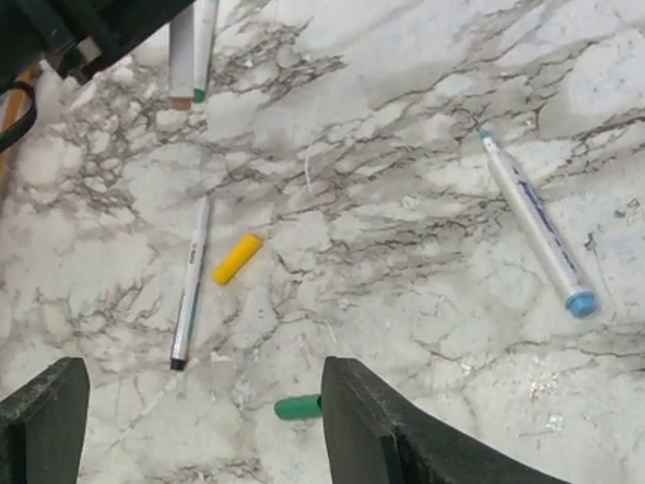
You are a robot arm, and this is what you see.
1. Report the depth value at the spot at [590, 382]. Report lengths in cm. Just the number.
29.9
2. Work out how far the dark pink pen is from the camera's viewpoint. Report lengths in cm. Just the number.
not in frame
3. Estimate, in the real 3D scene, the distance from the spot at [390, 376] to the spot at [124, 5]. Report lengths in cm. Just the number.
23.3
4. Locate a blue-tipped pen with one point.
[537, 221]
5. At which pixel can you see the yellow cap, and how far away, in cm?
[236, 259], 43.0 centimetres
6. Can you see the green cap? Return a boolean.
true
